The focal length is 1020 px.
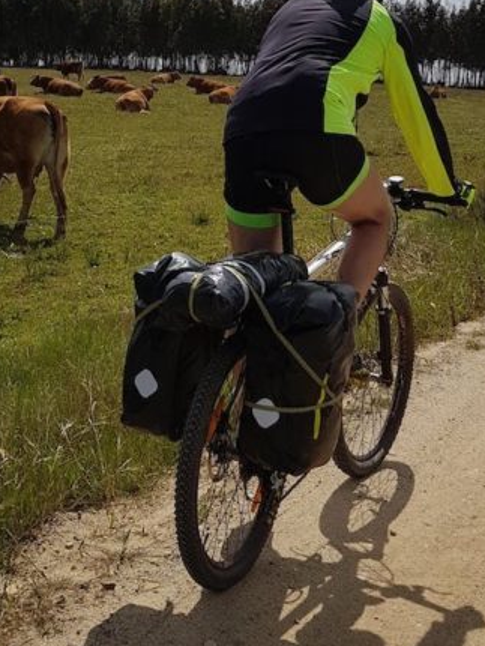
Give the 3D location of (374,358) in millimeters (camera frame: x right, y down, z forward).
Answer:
(686, 169, 5570)

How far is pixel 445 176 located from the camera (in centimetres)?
488

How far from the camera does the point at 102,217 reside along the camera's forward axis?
18.0 metres

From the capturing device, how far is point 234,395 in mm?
3925

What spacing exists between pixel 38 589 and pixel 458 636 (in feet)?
5.17

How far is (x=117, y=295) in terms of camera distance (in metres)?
12.7

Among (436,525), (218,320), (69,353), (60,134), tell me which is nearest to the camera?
(218,320)

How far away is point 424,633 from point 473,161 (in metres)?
24.4

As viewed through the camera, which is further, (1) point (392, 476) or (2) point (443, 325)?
(2) point (443, 325)

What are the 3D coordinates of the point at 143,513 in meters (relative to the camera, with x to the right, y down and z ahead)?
(-0.47, 0.87, 4.95)

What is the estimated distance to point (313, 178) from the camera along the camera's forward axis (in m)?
4.21

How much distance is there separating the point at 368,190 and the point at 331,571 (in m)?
1.60

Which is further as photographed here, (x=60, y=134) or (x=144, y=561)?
(x=60, y=134)

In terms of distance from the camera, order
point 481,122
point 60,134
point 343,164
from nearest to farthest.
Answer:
point 343,164 < point 60,134 < point 481,122

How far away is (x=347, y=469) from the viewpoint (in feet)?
17.4

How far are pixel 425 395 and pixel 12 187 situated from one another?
15.9 meters

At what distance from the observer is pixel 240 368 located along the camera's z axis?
393 cm

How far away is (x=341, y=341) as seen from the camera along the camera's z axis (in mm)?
3869

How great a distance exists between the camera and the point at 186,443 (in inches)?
145

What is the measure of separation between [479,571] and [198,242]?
1129 centimetres

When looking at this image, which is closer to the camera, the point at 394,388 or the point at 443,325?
the point at 394,388

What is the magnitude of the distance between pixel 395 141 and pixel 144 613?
94.3ft

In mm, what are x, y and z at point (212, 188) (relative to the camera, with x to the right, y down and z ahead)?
(-624, -2823, 21375)
